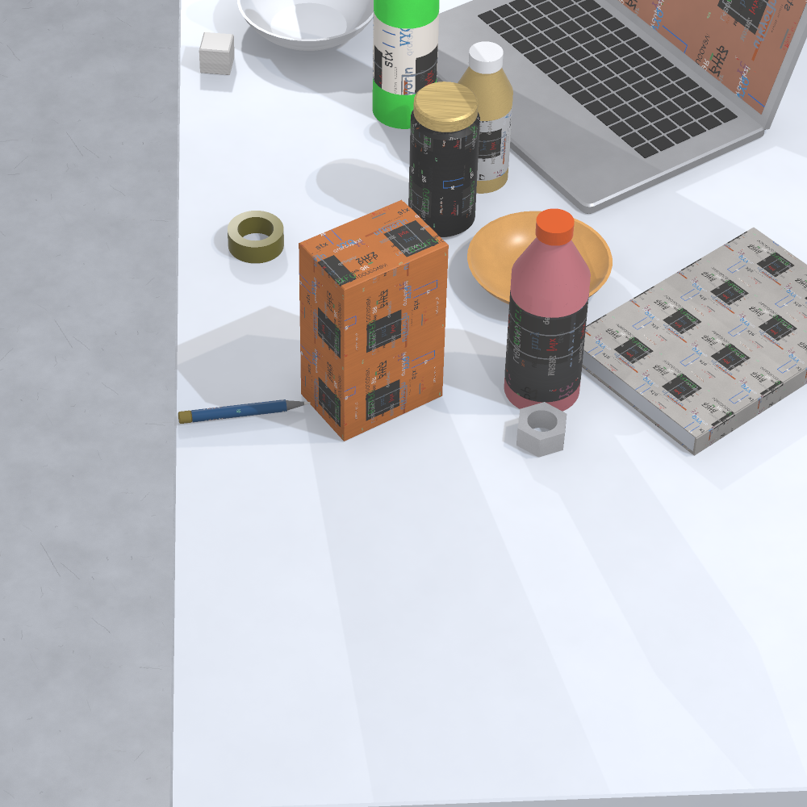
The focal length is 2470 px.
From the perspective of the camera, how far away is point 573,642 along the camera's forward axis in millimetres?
1872

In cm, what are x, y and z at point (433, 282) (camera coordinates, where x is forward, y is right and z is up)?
(195.9, 2.4, 9.6)

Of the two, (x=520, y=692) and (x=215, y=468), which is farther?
(x=215, y=468)

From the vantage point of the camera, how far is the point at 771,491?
6.524ft

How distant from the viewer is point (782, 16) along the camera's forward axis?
2262mm

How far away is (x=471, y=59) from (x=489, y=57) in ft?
0.051

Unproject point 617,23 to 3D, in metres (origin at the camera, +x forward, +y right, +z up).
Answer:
(2.412, 0.209, 0.371)

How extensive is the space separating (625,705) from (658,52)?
2.602ft

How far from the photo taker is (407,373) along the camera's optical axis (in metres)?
2.011

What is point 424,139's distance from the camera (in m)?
2.123

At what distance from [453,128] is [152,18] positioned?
1.612 metres

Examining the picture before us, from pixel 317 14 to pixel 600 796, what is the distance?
3.151 feet

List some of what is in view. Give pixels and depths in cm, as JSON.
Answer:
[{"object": "book", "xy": [708, 341], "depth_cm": 208.1}, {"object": "laptop", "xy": [630, 82], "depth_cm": 234.6}]

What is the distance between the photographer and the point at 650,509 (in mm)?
1972

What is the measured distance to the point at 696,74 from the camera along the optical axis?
2.358 m

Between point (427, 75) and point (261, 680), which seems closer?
point (261, 680)

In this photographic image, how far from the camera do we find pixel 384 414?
202.7cm

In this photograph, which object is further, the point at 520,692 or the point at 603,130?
the point at 603,130
